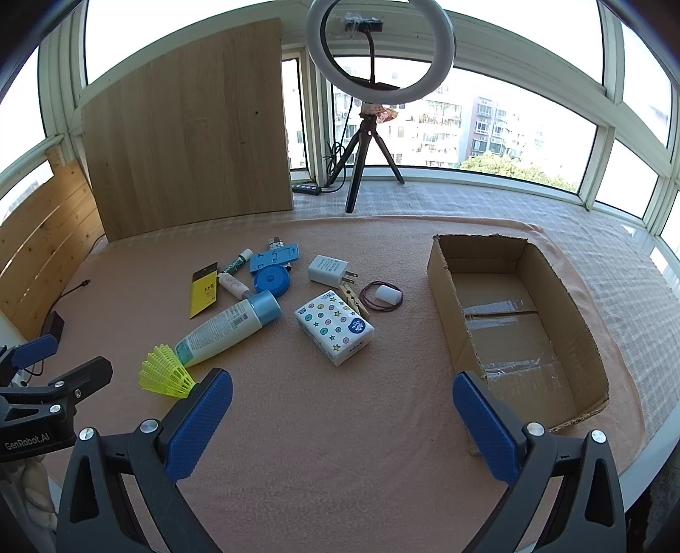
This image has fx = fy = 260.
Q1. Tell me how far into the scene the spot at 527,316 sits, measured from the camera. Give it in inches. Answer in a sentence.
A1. Relative to the camera, the spot at 527,316 sits at a depth of 11.7in.

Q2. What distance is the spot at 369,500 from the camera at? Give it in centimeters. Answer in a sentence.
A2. In camera coordinates, the spot at 369,500 has a depth of 17.9cm.

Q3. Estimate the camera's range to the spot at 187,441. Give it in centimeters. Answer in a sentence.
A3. The spot at 187,441 is at a depth of 6.5cm.

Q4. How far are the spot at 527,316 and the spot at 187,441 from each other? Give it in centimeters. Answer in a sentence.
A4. Taking depth into account, the spot at 527,316 and the spot at 187,441 are 38.5cm apart.

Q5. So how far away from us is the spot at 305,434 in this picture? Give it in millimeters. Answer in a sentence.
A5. Along the camera's viewing axis, the spot at 305,434 is 225mm out.

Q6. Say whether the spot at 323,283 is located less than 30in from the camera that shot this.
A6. yes

